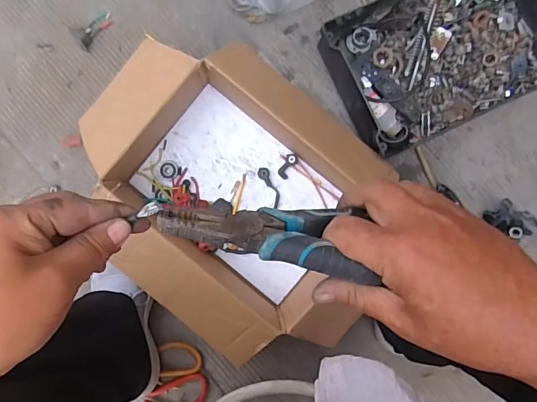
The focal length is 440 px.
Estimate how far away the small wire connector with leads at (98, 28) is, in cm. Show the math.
Edge pixels: (110, 12), (81, 44)
Actual size ≈ 6.9 cm
Size in pixels = √((110 - 81)² + (44 - 12)²) = 43 px
Depth = focal length · actual size / size in pixels = 440 · 6.9 / 43 = 70.6 cm
